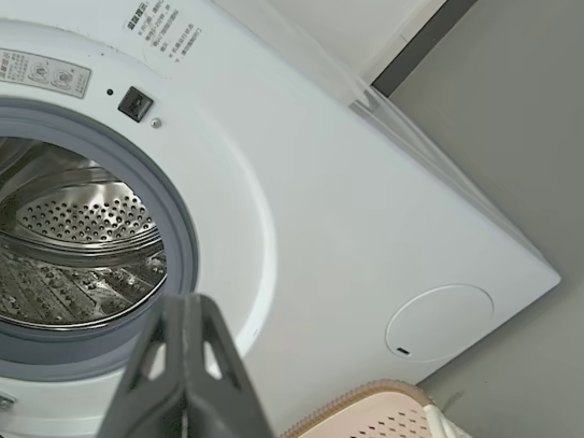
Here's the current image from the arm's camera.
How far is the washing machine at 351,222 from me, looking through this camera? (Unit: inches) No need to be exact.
20
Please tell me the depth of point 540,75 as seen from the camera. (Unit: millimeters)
825
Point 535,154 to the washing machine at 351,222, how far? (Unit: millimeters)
365
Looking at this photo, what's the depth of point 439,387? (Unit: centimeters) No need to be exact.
66
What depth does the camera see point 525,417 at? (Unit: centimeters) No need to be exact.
58
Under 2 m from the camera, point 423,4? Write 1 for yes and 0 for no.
1
